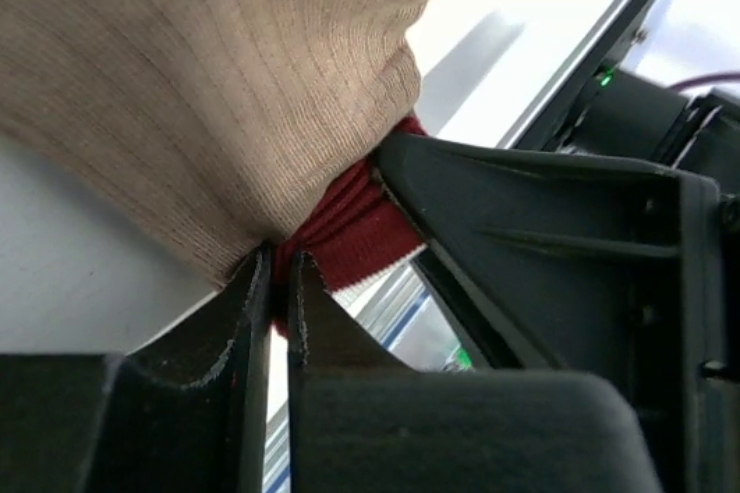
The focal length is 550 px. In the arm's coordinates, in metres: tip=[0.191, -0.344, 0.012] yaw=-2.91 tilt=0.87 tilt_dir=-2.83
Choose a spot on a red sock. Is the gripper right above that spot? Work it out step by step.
Red sock: pixel (357, 233)
Spot straight below the gripper: (265, 247)
Gap right in the image ≈ 0.018 m
Gap up in the image ≈ 0.004 m
Image right, in the arm's axes = (cos(yaw), sin(yaw)) = (cos(-2.91), sin(-2.91)) = (-0.973, -0.230)
Image up, in the arm's axes = (-sin(yaw), cos(yaw)) = (0.230, -0.973)
Move = gap right * image right + gap up * image up = 0.018 * (-0.973, -0.230) + 0.004 * (0.230, -0.973) = (-0.017, -0.008) m
Goal = tip + move = (0.191, -0.344) + (-0.017, -0.008) = (0.174, -0.352) m
Length of the move = sqrt((-0.017)^2 + (-0.008)^2) = 0.019 m
Lined up (within 0.02 m)? 0.019 < 0.02, so yes
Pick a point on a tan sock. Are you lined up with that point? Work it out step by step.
Tan sock: pixel (181, 25)
Spot straight below the gripper: (265, 247)
Gap right in the image ≈ -0.016 m
Gap up in the image ≈ 0.076 m
Image right, in the arm's axes = (cos(yaw), sin(yaw)) = (cos(-2.91), sin(-2.91)) = (-0.973, -0.230)
Image up, in the arm's axes = (-sin(yaw), cos(yaw)) = (0.230, -0.973)
Move = gap right * image right + gap up * image up = -0.016 * (-0.973, -0.230) + 0.076 * (0.230, -0.973) = (0.033, -0.070) m
Goal = tip + move = (0.191, -0.344) + (0.033, -0.070) = (0.224, -0.414) m
Length of the move = sqrt(0.033^2 + (-0.070)^2) = 0.077 m
Lined up (within 0.02 m)? 0.077 >= 0.02, so no
